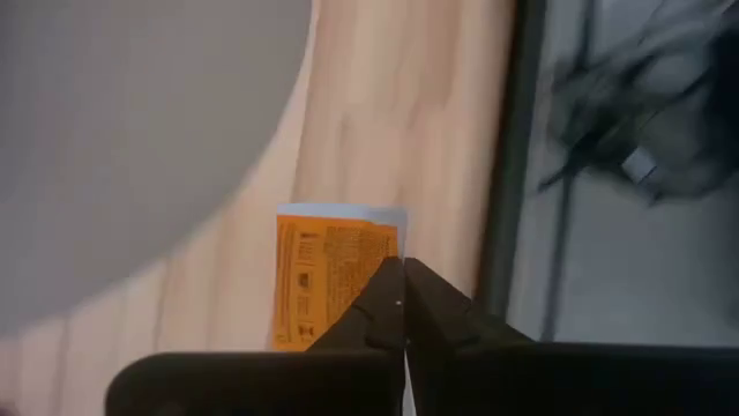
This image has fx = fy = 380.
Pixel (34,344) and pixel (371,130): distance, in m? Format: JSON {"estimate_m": 0.201}
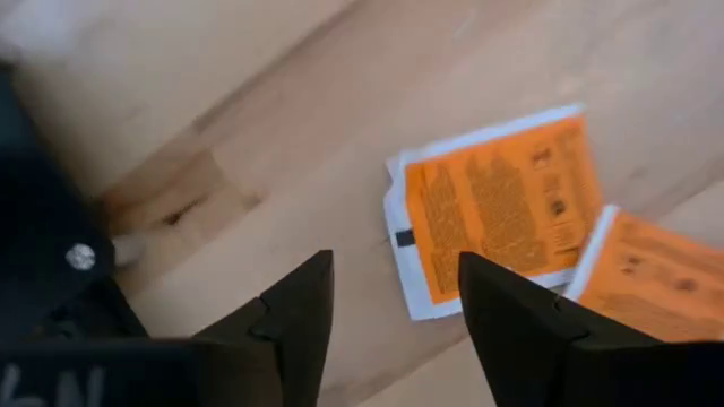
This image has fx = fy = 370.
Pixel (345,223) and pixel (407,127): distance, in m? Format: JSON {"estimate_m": 0.046}
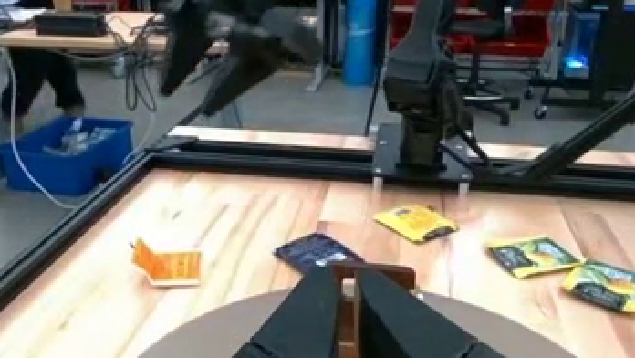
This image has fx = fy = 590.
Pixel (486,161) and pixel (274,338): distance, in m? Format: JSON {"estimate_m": 0.734}
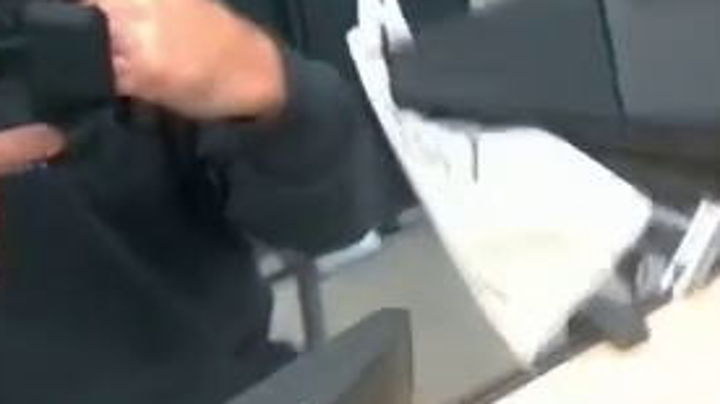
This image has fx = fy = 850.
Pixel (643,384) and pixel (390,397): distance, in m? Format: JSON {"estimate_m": 0.424}
